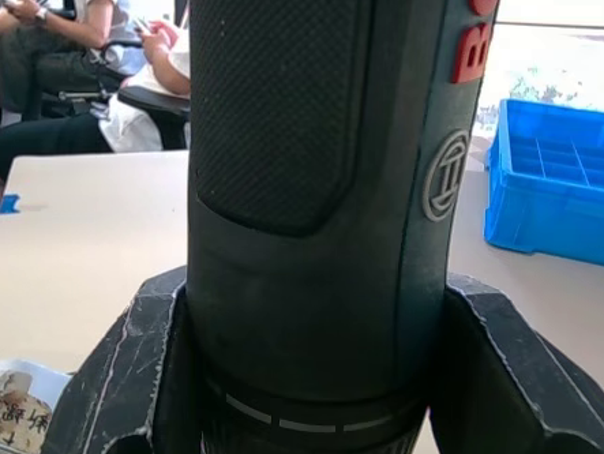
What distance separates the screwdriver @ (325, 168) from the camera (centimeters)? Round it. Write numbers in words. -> Six centimetres
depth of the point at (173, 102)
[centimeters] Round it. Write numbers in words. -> One hundred fourteen centimetres
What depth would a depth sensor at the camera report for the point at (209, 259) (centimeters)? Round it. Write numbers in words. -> Seven centimetres
